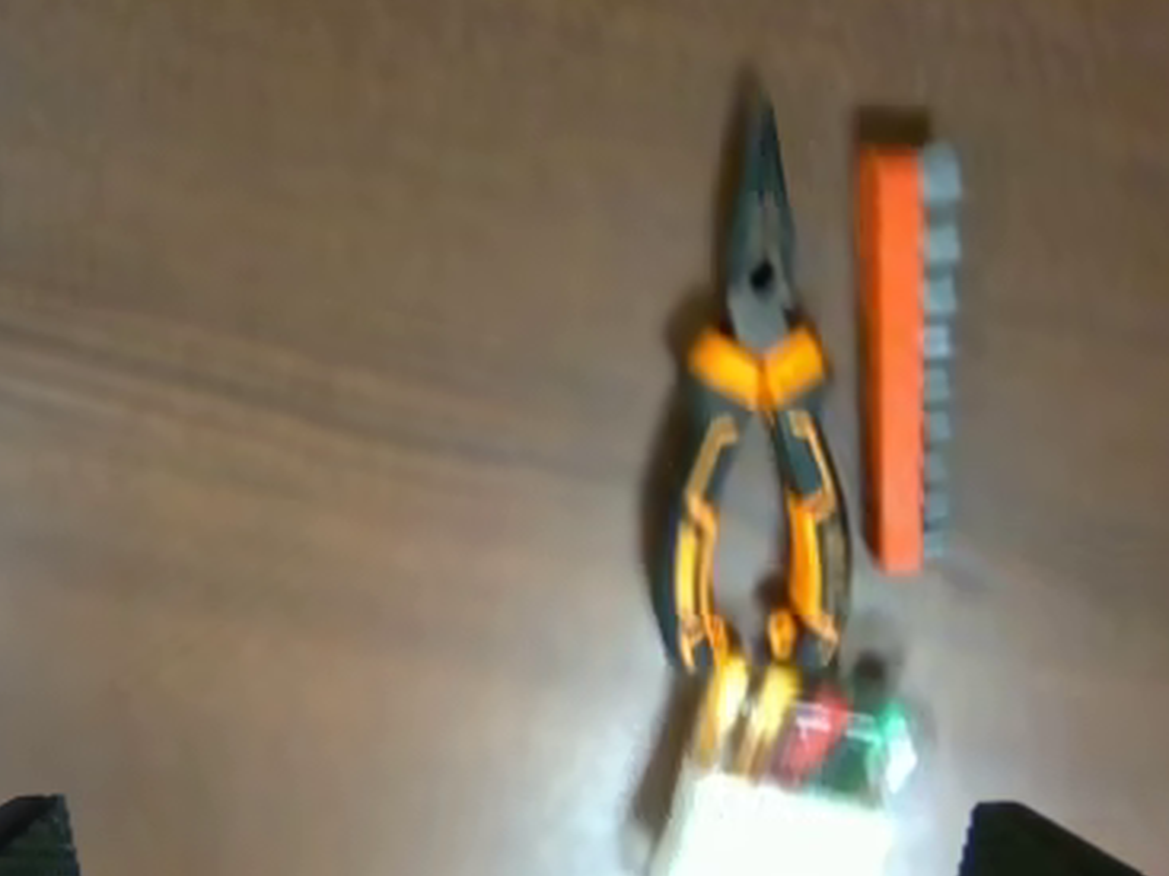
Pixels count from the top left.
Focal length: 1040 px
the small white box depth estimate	33 centimetres.
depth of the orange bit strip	28 centimetres.
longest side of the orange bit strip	13 centimetres.
